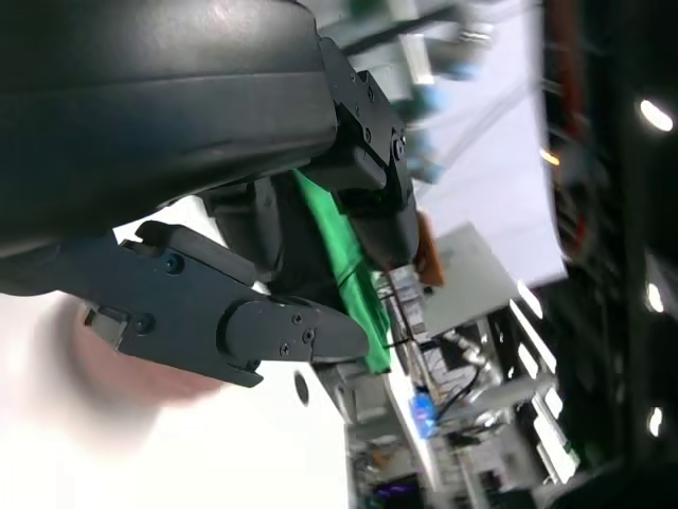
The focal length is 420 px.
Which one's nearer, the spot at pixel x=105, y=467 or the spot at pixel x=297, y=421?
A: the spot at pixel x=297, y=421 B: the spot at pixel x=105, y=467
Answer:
B
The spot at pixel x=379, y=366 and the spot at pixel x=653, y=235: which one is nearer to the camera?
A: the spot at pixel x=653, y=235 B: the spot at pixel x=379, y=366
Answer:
B
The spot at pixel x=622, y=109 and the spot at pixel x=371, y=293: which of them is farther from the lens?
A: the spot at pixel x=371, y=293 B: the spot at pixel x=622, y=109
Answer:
B
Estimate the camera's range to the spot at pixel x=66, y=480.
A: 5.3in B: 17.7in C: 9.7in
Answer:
C
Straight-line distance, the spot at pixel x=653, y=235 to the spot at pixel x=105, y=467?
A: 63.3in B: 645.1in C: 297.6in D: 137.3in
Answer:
D
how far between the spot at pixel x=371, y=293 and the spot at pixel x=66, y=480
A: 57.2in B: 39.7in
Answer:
B
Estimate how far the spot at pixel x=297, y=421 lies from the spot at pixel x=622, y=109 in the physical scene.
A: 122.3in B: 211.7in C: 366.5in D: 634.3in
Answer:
A
